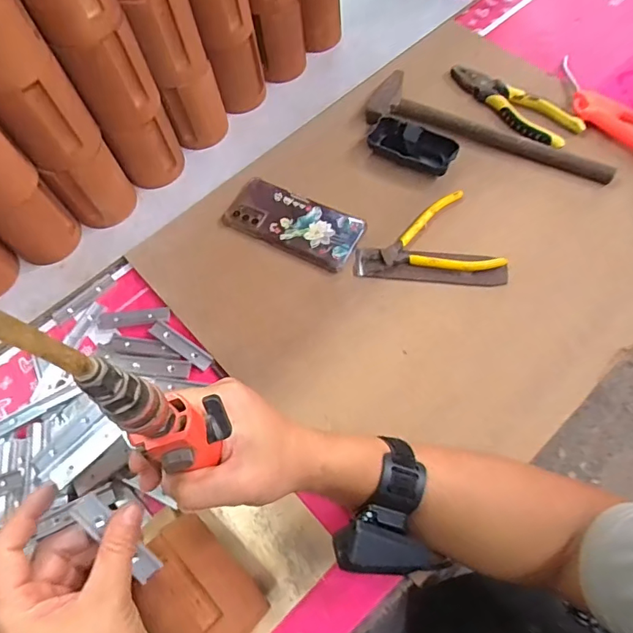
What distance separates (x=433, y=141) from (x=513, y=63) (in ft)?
0.601

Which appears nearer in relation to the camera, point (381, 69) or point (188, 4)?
point (188, 4)

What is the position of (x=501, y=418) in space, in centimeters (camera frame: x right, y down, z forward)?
(18.5, 10.2, 47.6)

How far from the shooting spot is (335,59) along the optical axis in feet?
2.258

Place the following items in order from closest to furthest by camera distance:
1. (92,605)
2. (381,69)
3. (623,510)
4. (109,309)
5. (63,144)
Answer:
(92,605) < (623,510) < (63,144) < (109,309) < (381,69)

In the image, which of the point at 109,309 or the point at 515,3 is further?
the point at 515,3

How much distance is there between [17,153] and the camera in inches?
18.95

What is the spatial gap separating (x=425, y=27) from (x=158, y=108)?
40.0 centimetres

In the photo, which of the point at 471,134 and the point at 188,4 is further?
the point at 471,134

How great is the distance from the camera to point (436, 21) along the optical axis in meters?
0.688

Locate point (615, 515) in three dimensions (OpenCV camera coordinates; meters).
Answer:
(0.214, 0.142, 0.339)

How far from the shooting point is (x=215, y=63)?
1.917 feet

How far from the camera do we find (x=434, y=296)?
0.523m

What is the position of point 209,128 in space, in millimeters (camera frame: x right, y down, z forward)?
(-137, -240, 621)

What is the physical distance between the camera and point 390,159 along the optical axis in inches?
23.71

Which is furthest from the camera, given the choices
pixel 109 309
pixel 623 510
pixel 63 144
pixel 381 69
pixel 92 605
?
pixel 381 69

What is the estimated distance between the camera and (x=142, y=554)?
349 millimetres

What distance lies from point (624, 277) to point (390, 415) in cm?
29.5

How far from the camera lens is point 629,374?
3.569 feet

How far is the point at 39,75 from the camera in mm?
436

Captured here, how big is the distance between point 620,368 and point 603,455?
0.674 feet

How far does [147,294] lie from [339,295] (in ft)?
0.735

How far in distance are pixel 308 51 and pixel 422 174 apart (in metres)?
0.266
